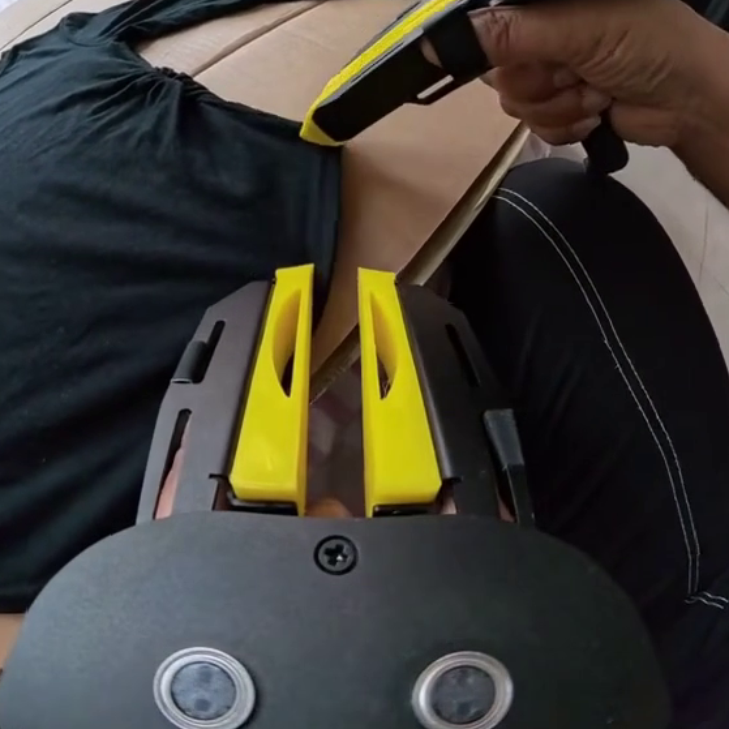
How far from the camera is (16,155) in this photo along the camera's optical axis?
262 mm

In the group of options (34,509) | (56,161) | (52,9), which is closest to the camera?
(34,509)

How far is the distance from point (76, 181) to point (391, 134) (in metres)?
0.324

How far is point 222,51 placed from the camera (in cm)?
31.3

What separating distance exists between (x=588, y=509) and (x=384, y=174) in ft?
1.144

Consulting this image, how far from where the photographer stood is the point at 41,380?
231 millimetres

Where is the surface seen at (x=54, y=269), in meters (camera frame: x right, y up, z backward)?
(-0.277, 0.069, -0.246)

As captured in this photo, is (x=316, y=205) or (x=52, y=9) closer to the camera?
(x=316, y=205)

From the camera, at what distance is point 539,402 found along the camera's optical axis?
1.025 ft

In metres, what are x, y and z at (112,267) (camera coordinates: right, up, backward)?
(-0.208, 0.070, -0.251)

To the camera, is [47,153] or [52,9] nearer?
[47,153]

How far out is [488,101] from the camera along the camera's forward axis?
0.318m

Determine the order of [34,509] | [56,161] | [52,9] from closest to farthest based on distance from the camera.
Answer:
[34,509], [56,161], [52,9]

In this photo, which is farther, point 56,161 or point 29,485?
point 56,161

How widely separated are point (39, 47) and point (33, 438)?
0.691 m

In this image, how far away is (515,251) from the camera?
286mm

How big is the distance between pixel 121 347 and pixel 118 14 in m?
0.614

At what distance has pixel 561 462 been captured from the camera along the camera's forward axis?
0.306 m

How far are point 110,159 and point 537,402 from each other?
469mm

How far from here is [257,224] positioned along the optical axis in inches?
10.48

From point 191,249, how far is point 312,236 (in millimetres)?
99

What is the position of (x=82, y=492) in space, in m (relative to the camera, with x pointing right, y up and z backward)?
(-0.201, -0.109, -0.220)

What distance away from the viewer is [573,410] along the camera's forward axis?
28.6 cm
